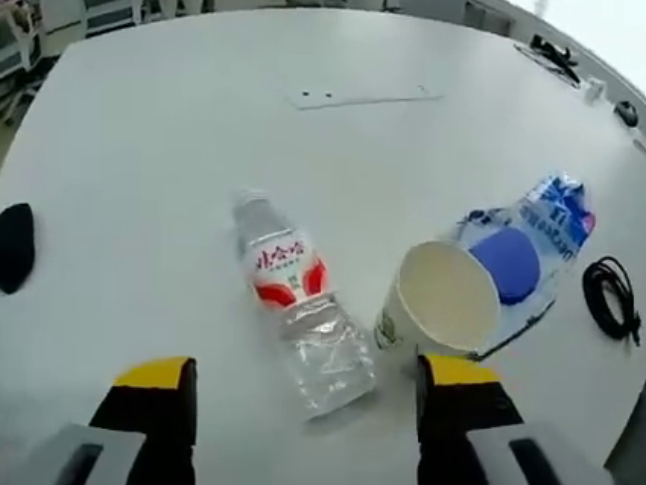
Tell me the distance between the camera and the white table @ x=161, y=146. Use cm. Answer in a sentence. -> The camera's distance to the white table @ x=161, y=146 comes out to 33.1 cm.
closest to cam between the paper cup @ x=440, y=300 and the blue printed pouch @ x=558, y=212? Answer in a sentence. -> Between the paper cup @ x=440, y=300 and the blue printed pouch @ x=558, y=212, the lens is nearest to the paper cup.
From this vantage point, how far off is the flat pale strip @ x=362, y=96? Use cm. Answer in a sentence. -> In this image, the depth of the flat pale strip @ x=362, y=96 is roughly 46.0 cm.
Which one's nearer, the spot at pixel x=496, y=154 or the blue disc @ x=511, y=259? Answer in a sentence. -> The spot at pixel x=496, y=154 and the blue disc @ x=511, y=259 differ in depth, and the closer of them is the blue disc @ x=511, y=259.
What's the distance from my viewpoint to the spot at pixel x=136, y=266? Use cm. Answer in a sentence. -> By my estimate, the spot at pixel x=136, y=266 is 23.9 cm from the camera.
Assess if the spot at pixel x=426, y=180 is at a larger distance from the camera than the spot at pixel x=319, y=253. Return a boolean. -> True
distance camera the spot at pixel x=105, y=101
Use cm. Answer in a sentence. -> The estimated depth of the spot at pixel x=105, y=101 from the camera is 38.0 cm.
